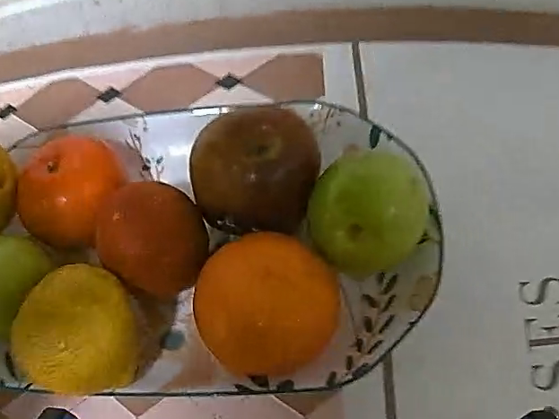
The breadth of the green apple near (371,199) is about fifty-four millimetres.
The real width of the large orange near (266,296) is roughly sixty-one millimetres.
